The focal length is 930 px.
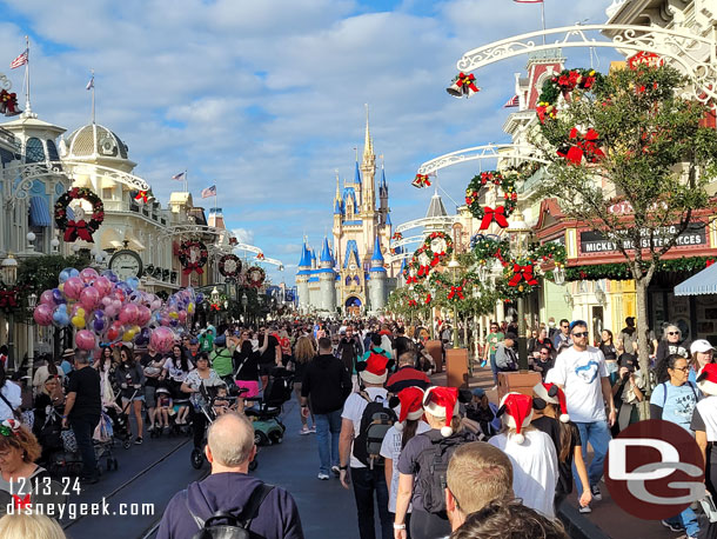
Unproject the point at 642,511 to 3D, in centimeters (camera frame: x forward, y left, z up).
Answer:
(684, -209, -178)

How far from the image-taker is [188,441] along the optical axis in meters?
15.5

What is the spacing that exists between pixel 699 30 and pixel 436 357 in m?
13.0

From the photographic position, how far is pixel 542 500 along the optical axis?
529 cm

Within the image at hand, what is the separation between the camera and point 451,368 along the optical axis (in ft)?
68.8

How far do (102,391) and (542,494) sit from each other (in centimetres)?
1006

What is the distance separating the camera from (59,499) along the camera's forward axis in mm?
5621

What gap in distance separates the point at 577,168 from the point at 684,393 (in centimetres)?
564

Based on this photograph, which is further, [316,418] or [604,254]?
[604,254]

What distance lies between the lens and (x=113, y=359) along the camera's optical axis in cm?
1548

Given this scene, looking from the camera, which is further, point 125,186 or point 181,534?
point 125,186

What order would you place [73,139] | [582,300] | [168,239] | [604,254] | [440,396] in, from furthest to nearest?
1. [168,239]
2. [73,139]
3. [582,300]
4. [604,254]
5. [440,396]

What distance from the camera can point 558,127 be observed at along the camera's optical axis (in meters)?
13.4

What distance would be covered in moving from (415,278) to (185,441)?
3267 cm

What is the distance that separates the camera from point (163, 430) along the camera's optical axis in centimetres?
1705

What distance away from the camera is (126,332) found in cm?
2320

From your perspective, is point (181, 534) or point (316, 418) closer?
point (181, 534)

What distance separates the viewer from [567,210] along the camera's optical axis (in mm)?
13516

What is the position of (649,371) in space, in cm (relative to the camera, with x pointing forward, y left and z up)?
(1284, -402, -141)

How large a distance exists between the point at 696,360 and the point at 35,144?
3710 centimetres

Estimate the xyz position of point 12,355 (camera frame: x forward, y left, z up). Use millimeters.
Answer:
(25766, 9599, -2396)

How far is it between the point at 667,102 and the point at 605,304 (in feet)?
66.5

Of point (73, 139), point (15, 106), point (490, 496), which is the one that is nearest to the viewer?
point (490, 496)
